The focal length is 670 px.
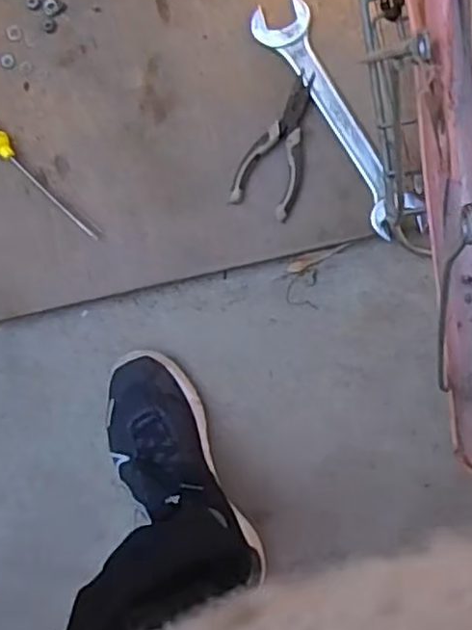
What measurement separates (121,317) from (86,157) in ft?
0.587

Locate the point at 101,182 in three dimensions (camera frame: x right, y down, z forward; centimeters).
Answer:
(-14.6, -14.4, 73.6)

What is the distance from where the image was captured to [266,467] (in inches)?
28.29

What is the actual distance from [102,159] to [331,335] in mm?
315

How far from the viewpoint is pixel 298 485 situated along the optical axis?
0.717m

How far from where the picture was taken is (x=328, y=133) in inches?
27.51

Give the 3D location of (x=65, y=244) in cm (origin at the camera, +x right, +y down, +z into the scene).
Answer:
(-18.6, -7.8, 74.4)

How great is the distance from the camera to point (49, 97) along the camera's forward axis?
74.7cm

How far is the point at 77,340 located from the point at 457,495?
444mm

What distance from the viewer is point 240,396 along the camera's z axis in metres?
0.728

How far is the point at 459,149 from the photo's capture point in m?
0.616

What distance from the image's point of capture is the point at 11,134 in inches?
29.18

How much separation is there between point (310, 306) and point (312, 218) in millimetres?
96

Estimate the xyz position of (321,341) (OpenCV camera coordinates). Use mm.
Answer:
(93, 29, 731)

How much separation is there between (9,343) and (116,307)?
12.9cm

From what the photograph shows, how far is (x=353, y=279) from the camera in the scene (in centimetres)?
72.5

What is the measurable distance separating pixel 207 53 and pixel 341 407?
0.409m

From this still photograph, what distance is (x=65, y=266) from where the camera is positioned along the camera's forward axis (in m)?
0.745
